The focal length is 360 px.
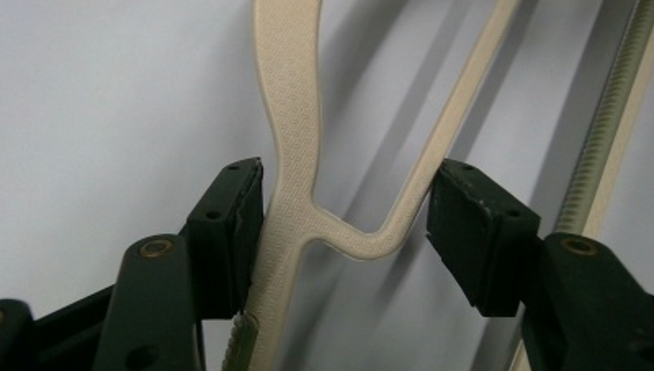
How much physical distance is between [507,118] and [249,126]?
9.4cm

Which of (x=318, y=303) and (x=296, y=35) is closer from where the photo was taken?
(x=296, y=35)

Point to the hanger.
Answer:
[295, 154]

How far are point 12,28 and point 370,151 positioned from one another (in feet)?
0.437

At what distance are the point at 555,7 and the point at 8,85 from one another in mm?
207

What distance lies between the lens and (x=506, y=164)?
0.127 metres

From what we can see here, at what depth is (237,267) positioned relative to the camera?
75 millimetres

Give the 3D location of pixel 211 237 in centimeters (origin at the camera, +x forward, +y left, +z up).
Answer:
(7.1, 2.3, -1.0)

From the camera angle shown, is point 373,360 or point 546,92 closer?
point 373,360

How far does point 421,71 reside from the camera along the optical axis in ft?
0.436

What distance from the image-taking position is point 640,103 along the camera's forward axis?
120 mm

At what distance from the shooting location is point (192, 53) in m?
0.127

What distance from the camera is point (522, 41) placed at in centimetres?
14.0

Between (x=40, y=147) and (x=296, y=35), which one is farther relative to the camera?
(x=40, y=147)

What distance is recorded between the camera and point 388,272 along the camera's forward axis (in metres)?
0.115

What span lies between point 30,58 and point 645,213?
22.4cm

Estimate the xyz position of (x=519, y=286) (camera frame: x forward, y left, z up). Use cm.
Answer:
(7.6, -4.2, -2.2)

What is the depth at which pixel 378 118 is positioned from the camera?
0.127 meters
